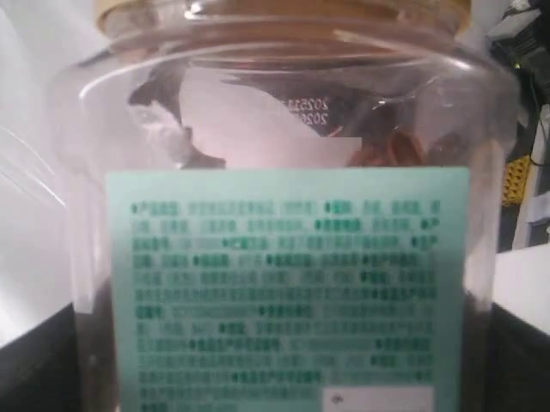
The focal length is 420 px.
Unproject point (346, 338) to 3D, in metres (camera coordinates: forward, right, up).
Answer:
(0.061, 0.010, -0.022)

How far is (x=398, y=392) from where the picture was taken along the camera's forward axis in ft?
0.203

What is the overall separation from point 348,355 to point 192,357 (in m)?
0.022

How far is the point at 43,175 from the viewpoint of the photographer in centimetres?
42.4

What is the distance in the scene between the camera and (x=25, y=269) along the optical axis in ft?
1.334

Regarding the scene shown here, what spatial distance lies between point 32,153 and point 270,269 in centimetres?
43.4

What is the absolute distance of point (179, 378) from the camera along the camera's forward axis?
0.061 m

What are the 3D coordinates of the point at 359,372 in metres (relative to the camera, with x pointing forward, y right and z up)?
(0.060, 0.012, -0.026)

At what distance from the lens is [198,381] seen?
0.199 feet

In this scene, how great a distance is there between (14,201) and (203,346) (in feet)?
1.409

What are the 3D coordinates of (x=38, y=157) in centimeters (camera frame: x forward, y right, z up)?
(42.4, -23.3, 2.9)

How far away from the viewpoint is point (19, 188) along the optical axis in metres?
0.418

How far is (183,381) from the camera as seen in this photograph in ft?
0.200

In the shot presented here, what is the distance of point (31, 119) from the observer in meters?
0.416

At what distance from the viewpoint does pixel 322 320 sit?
0.199ft
